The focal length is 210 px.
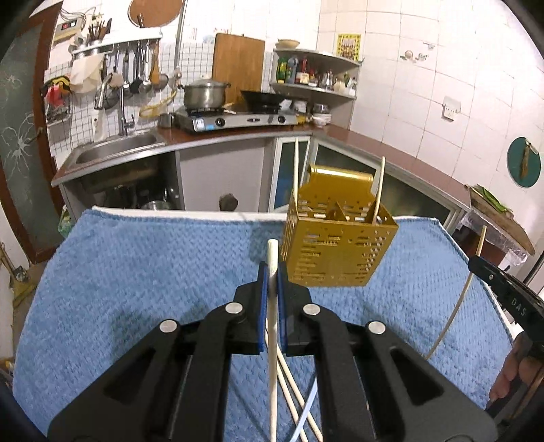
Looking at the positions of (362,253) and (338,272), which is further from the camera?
(338,272)

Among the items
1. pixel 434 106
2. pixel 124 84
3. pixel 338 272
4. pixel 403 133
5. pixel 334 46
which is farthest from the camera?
pixel 334 46

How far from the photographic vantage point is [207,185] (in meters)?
1.096

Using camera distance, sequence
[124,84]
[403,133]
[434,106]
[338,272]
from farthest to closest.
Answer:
[403,133]
[434,106]
[124,84]
[338,272]

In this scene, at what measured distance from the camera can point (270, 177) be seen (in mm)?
1314

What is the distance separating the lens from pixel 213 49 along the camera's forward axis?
42.36 inches

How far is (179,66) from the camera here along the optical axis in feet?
3.310

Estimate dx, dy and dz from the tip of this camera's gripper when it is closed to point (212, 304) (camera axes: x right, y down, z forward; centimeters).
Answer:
(-8.3, 8.7, 13.6)

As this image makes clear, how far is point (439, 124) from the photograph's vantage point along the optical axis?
1.035m

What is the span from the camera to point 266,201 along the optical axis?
141.8cm

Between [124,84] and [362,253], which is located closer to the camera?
[362,253]

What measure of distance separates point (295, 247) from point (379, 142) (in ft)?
5.011

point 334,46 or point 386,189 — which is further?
point 334,46

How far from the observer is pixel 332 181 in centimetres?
29.2

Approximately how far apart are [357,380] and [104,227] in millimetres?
481

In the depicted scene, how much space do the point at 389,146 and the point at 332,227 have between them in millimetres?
1523

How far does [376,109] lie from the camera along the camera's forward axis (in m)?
1.394

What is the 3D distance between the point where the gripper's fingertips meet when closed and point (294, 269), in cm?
16.7

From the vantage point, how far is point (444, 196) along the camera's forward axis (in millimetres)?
772

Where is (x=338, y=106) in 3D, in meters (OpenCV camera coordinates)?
(0.596, -0.995, 1.642)

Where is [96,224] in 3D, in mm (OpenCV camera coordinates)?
(-381, 16, 338)

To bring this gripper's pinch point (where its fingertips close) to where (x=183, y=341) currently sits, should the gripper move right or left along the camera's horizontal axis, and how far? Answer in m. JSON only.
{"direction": "left", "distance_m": 0.033}

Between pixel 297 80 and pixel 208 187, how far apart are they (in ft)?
3.685

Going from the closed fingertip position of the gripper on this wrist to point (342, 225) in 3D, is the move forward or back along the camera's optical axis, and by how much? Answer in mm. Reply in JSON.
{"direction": "forward", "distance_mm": 114}

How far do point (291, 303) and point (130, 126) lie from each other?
131.1 cm

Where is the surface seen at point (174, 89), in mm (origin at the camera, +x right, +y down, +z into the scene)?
(-628, -823, 1068)

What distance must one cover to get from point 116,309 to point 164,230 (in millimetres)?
189
